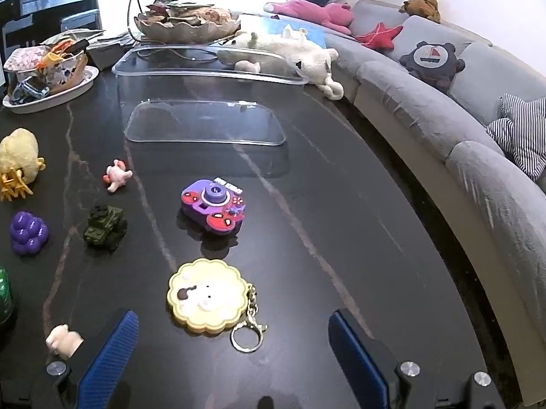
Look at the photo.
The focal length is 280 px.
Kindly provide the distance between the white dish near column 54, row 100 and the grape toy near column 29, row 230. [metres] Reply in plain English.
Measured point to point, the white dish near column 54, row 100 and the grape toy near column 29, row 230 are 0.327 m apart.
Is the cookie-shaped keychain small enough across to fit a 0.098 m opening? True or false?
true
Find which of the cookie-shaped keychain and the white dish near column 54, row 100 lies farther from the camera. Reply in plain English.
Seen from the camera, of the cookie-shaped keychain and the white dish near column 54, row 100 the further one is the white dish.
